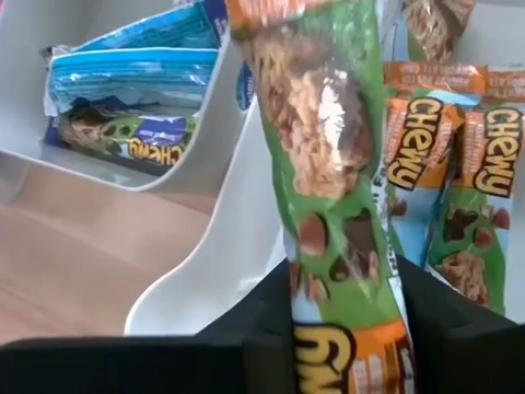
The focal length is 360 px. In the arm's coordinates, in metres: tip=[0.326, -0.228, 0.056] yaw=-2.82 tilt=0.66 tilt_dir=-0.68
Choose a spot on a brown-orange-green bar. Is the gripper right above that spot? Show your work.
Brown-orange-green bar: pixel (333, 174)
Going straight down, the gripper lands at: (381, 259)
Offset right in the image ~ 0.015 m (measured parallel to the ground, though from here the point appears left of the landing spot)
Offset up in the image ~ 0.013 m
Image right, in the arm's axes = (cos(yaw), sin(yaw)) = (cos(-2.82), sin(-2.82)) = (-0.949, -0.316)
Image up, in the arm's axes = (-sin(yaw), cos(yaw)) = (0.316, -0.949)
Move = offset right * image right + offset up * image up = 0.015 * (-0.949, -0.316) + 0.013 * (0.316, -0.949) = (-0.010, -0.017) m
Target = tip + move = (0.326, -0.228) + (-0.010, -0.017) = (0.316, -0.245) m
Length of the move = sqrt((-0.010)**2 + (-0.017)**2) = 0.01972 m
Lined up (within 0.02 m)? 0.01972 < 0.02, so yes
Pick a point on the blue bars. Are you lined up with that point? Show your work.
Blue bars: pixel (130, 81)
Going straight down, the gripper lands at: (381, 259)
Offset right in the image ~ -0.127 m
Offset up in the image ~ 0.096 m
Image right, in the arm's axes = (cos(yaw), sin(yaw)) = (cos(-2.82), sin(-2.82)) = (-0.949, -0.316)
Image up, in the arm's axes = (-sin(yaw), cos(yaw)) = (0.316, -0.949)
Move = offset right * image right + offset up * image up = -0.127 * (-0.949, -0.316) + 0.096 * (0.316, -0.949) = (0.151, -0.051) m
Target = tip + move = (0.326, -0.228) + (0.151, -0.051) = (0.477, -0.279) m
Length of the move = sqrt(0.151**2 + (-0.051)**2) = 0.159 m
Lined up (within 0.02 m)? 0.159 >= 0.02, so no
